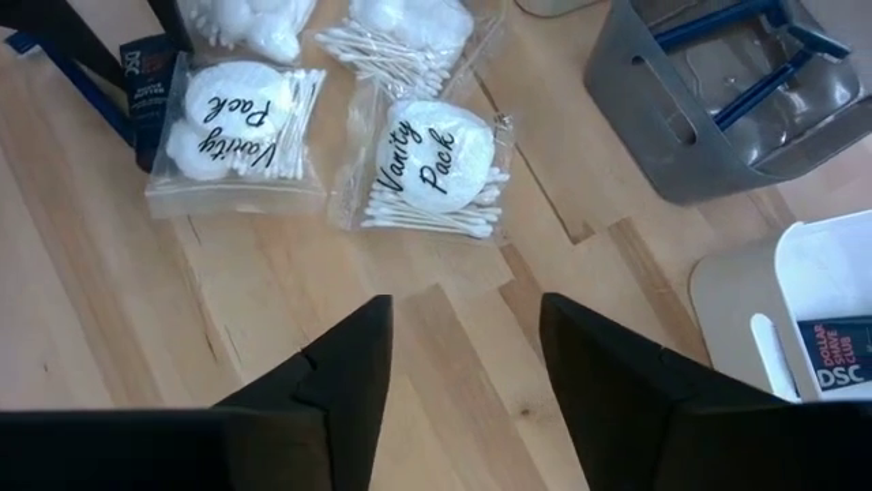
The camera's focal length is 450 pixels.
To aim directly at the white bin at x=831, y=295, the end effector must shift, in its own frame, down.
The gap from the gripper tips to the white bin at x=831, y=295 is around 12 inches.
